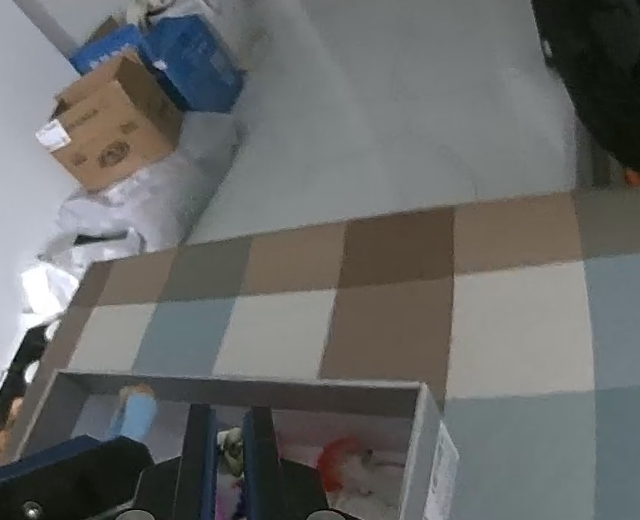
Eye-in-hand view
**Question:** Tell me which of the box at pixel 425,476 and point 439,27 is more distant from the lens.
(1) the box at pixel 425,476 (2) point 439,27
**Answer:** (2)

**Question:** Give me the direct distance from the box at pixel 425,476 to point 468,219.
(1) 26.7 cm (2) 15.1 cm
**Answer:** (2)

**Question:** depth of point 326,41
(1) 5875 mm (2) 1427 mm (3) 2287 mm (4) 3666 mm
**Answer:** (2)

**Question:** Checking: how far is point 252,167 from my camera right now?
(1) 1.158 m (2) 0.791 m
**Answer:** (1)

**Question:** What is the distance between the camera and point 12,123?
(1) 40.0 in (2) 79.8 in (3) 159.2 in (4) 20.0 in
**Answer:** (1)

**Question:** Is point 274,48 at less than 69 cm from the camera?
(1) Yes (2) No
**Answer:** (2)

